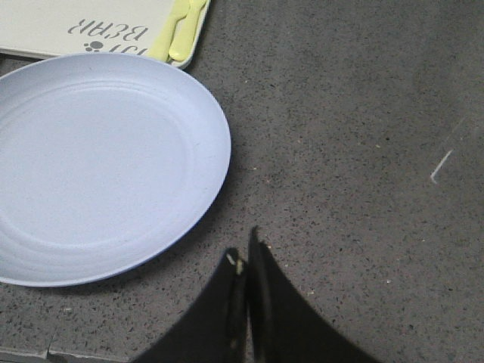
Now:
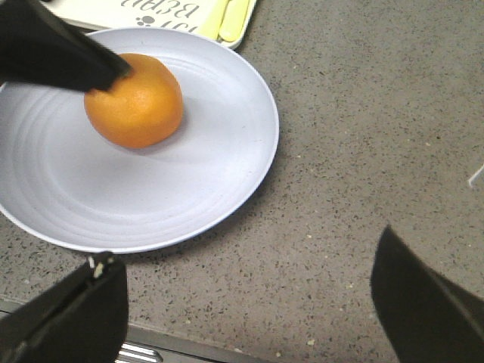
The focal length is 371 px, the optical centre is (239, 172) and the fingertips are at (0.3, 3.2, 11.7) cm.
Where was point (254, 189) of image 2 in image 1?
[209, 205]
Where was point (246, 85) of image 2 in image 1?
[197, 103]
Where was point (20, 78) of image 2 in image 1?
out of view
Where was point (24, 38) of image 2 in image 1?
out of view
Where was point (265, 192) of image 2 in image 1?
[223, 207]
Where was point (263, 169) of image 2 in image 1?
[217, 184]
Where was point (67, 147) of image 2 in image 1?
[17, 180]
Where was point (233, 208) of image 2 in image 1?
[188, 227]
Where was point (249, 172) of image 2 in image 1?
[205, 188]
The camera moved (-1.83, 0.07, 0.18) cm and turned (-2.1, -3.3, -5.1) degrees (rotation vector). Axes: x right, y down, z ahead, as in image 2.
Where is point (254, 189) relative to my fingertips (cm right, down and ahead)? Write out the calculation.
In image 1: (209, 205)
Lens distortion: small
Corrected for the turn = (209, 205) rotated by (2.1, 3.3, 5.1) degrees = (228, 189)
Parallax in x = 228 - 254 = -26 px
Pixels from centre = 228 - 239 = -11 px
Depth = (focal length * move right - pixels from centre * move ahead) / parallax = (371 * (-1.83) - (-11) * 0.18) / (-26) = (-678.93 - (-1.98)) / (-26) = -676.95 / (-26) = 26.0 cm
Right of the camera = (x - centre x) * depth / focal length = (254 - 239) * 26.0 / 371 = 1.1 cm
Down from the camera = (y - centre y) * depth / focal length = (189 - 172) * 26.0 / 371 = 1.2 cm
From the fingertips = (right, down, depth) - fingertips = (1.1, 1.2, 26.0) - (0.3, 3.2, 11.7) = (0.8, -2.0, 14.3) cm
Would the fingertips close on that exact spot? no
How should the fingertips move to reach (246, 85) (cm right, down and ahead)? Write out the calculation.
In image 1: (197, 103)
Lens distortion: small
Corrected for the turn = (197, 103) rotated by (2.1, 3.3, 5.1) degrees = (225, 87)
Parallax in x = 225 - 246 = -21 px
Pixels from centre = 225 - 239 = -14 px
Depth = (focal length * move right - pixels from centre * move ahead) / parallax = (371 * (-1.83) - (-14) * 0.18) / (-21) = (-678.93 - (-2.52)) / (-21) = -676.41 / (-21) = 32.2 cm
Right of the camera = (x - centre x) * depth / focal length = (246 - 239) * 32.2 / 371 = 0.6 cm
Down from the camera = (y - centre y) * depth / focal length = (85 - 172) * 32.2 / 371 = -7.6 cm
From the fingertips = (right, down, depth) - fingertips = (0.6, -7.6, 32.2) - (0.3, 3.2, 11.7) = (0.3, -10.8, 20.5) cm
Would the fingertips close on that exact spot? no
